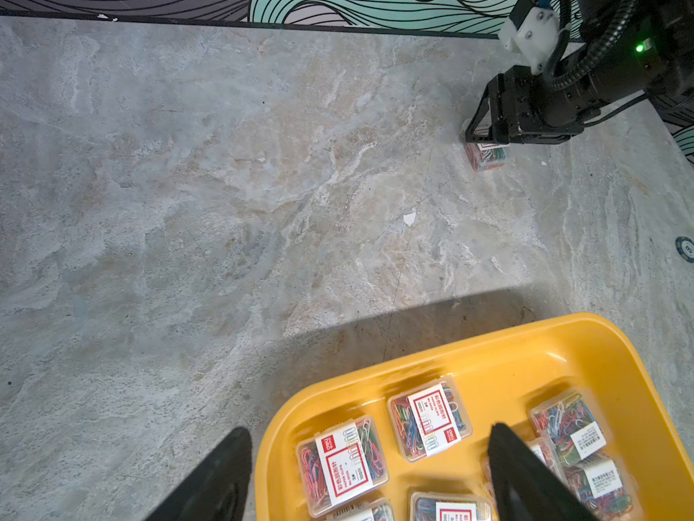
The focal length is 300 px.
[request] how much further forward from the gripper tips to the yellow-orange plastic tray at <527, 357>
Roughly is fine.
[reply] Approximately 0.19 m.
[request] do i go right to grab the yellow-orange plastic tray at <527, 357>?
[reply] yes
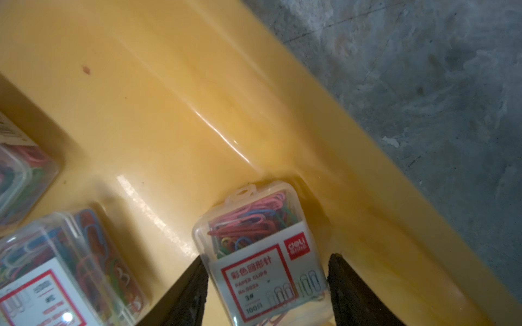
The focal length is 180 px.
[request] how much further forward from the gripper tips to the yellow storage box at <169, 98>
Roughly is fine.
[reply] Approximately 0.04 m.
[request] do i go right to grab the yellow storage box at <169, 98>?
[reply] no
